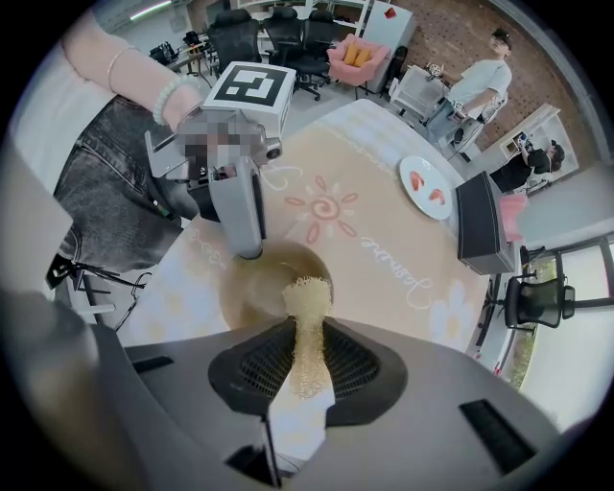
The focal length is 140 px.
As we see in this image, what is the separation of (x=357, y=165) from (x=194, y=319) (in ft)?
1.234

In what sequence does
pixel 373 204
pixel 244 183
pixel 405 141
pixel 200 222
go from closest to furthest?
pixel 244 183 < pixel 200 222 < pixel 373 204 < pixel 405 141

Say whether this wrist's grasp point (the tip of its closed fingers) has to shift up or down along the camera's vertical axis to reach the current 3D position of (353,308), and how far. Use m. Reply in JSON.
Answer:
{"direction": "down", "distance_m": 0.035}

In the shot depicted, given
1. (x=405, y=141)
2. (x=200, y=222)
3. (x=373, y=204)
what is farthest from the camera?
(x=405, y=141)

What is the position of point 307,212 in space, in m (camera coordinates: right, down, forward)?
(-0.003, -0.053, 0.214)

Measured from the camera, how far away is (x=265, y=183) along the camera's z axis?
21.7cm

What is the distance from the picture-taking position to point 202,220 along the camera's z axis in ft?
0.641

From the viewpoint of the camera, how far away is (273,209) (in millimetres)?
210

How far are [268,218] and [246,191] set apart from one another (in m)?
0.098

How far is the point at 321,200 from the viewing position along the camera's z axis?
0.723ft

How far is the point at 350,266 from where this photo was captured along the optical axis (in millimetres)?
206

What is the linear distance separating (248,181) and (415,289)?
0.283m

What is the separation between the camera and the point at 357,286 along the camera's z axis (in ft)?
0.659

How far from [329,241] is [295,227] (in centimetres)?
5.3

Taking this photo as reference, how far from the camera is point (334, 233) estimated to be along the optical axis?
21.2 cm

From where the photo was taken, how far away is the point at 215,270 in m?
0.184

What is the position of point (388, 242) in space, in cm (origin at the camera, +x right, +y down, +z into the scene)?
(12.8, -0.9, 21.9)

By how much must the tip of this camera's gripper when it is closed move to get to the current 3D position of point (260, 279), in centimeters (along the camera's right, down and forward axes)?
(-6.0, -0.9, 8.1)

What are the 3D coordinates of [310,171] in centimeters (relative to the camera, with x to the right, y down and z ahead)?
(0.1, -13.0, 23.0)

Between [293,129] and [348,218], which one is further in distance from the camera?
[293,129]

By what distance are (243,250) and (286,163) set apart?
0.588 ft

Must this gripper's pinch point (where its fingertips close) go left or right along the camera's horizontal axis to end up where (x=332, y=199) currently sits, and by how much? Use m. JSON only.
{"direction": "right", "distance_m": 0.043}

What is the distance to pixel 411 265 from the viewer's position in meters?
0.216

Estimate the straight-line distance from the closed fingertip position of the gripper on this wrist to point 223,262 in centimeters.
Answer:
14.5

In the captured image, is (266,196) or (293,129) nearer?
(266,196)

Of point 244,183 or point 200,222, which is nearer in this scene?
point 244,183

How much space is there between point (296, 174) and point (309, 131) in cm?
11.9
